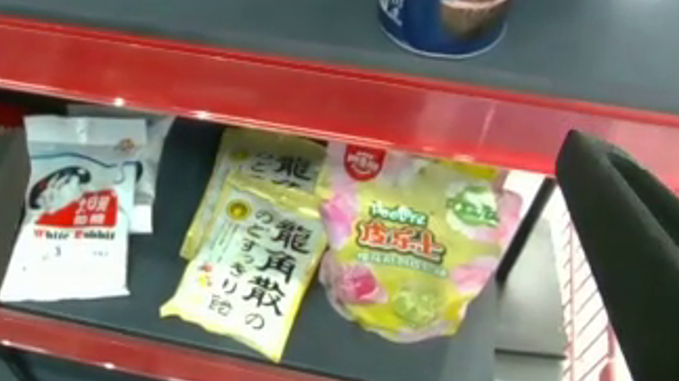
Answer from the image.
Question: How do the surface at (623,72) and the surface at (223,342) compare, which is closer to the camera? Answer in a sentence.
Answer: That's the surface at (623,72).

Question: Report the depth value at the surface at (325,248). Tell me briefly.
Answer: 27.0 in or so.

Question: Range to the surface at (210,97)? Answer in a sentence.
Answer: Its depth is about 14.1 in.

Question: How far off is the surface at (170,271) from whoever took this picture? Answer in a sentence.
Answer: It's 28.8 in away.

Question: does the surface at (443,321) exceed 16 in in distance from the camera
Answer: yes

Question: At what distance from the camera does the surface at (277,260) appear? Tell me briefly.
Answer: About 28.7 in from the camera.

